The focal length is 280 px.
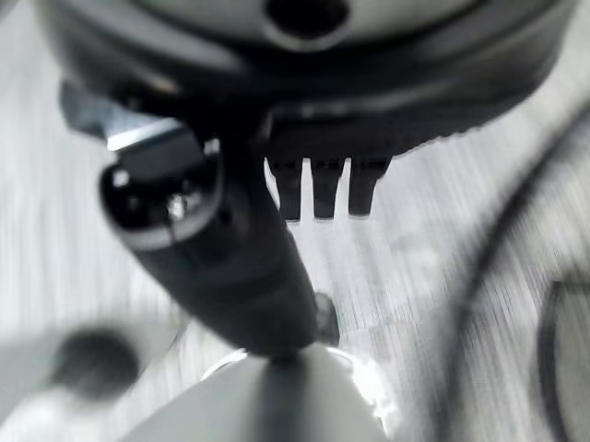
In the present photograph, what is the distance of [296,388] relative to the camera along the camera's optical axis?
0.084 metres

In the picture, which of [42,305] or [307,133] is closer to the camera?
[307,133]

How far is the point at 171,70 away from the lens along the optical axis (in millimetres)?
49

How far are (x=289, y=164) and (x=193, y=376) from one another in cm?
53.7

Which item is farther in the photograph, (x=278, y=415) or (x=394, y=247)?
(x=394, y=247)

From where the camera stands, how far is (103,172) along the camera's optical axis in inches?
2.47

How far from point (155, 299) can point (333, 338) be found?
35.2 cm

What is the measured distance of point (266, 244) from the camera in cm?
7.8

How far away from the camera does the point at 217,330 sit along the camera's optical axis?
9.3 cm

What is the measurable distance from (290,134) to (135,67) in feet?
0.102

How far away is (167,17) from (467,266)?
55.7 centimetres

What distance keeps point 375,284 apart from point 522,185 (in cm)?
30.0

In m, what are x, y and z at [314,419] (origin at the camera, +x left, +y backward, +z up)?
(-0.005, -0.070, -0.048)

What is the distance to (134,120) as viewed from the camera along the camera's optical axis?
0.180 feet

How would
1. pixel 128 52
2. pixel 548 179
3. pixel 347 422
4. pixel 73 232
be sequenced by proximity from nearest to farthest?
pixel 128 52
pixel 347 422
pixel 548 179
pixel 73 232

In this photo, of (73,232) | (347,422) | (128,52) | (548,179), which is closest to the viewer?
(128,52)

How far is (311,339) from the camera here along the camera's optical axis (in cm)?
11.4

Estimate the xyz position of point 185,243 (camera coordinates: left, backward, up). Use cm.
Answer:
(2.4, -6.1, -0.3)

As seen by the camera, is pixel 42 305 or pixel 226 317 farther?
pixel 42 305

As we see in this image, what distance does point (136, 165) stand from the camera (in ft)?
0.189

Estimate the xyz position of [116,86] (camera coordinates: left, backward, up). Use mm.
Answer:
(33, -52, 27)

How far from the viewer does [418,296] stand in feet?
1.646
